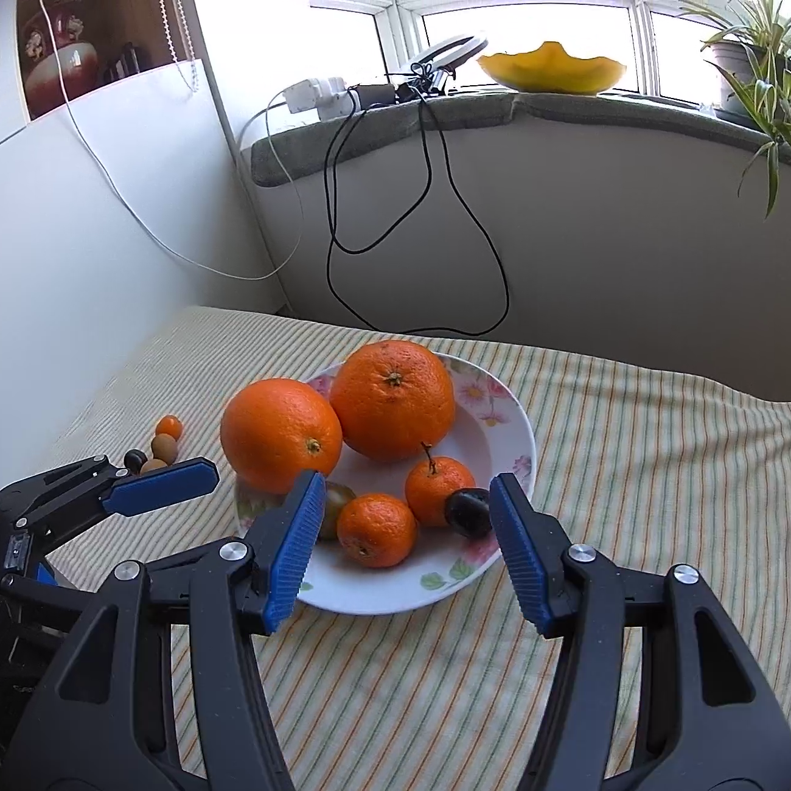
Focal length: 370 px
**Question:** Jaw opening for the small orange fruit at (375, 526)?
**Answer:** 40 millimeters

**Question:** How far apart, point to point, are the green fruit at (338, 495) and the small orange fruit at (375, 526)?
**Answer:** 38 millimeters

